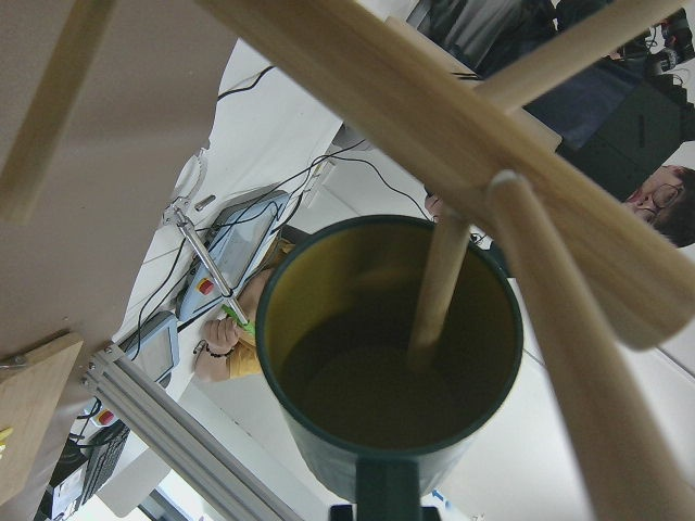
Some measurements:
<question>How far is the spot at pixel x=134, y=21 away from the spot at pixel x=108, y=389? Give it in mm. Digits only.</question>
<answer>453</answer>
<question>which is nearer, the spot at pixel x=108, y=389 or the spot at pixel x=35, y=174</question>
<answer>spot at pixel x=35, y=174</answer>
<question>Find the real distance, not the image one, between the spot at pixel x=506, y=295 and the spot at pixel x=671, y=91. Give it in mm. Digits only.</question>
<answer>889</answer>
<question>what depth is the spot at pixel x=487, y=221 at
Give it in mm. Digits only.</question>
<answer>116</answer>
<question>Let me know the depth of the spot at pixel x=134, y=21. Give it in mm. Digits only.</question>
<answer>319</answer>
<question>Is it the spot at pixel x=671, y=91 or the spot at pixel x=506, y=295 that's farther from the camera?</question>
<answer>spot at pixel x=671, y=91</answer>
